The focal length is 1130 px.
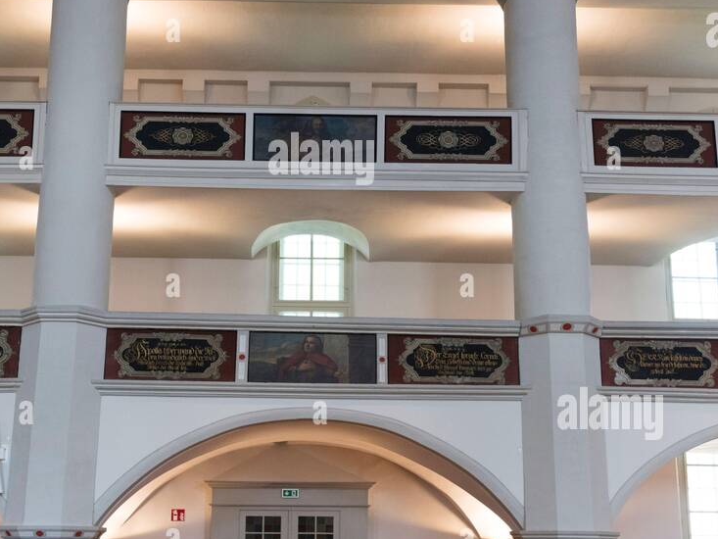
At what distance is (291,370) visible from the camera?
1248 centimetres

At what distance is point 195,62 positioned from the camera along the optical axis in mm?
15973

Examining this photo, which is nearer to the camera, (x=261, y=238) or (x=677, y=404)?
(x=677, y=404)

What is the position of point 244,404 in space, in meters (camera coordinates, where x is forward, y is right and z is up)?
(12.31, -1.25, -1.46)

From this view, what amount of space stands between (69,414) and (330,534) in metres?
5.09

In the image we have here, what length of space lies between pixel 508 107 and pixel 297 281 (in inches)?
175

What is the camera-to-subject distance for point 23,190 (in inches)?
515

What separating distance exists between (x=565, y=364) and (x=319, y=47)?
236 inches

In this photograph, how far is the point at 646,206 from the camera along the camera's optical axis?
1370cm

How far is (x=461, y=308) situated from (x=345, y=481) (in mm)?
2884

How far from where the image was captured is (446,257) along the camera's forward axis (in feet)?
52.0

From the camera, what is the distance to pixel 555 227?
12708 millimetres

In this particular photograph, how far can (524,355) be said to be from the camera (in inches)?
493

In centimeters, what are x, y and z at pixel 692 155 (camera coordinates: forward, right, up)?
(1335, 392, 135)

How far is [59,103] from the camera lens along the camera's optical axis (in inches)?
501

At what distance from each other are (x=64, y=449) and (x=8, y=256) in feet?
15.9

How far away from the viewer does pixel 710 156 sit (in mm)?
13365

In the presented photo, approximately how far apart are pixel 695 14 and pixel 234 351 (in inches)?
299

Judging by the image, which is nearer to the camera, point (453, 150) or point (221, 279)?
point (453, 150)

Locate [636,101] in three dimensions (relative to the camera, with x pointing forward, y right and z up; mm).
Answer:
(16610, 4079, 2477)

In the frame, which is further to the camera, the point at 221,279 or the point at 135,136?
the point at 221,279
